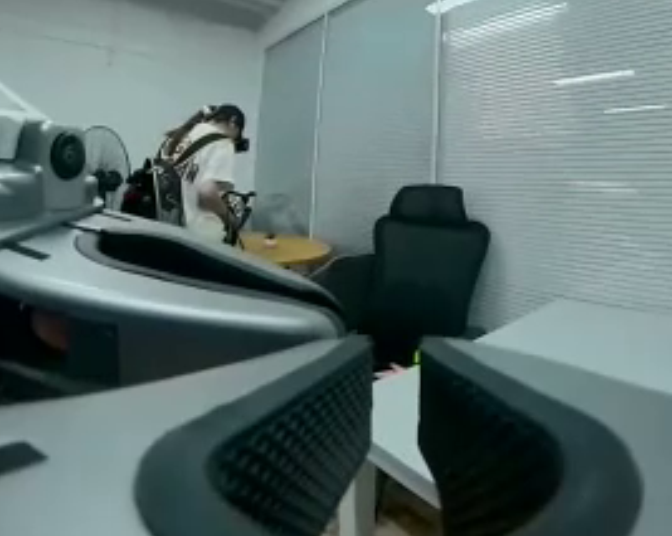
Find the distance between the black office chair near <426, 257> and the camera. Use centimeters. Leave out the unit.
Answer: 152.8
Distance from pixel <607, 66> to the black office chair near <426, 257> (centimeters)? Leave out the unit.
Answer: 100.2
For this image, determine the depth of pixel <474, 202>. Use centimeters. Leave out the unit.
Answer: 149.1
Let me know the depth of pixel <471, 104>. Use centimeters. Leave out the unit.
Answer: 141.4
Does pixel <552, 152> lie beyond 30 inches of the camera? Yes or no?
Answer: yes
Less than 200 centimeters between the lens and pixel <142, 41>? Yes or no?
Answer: no
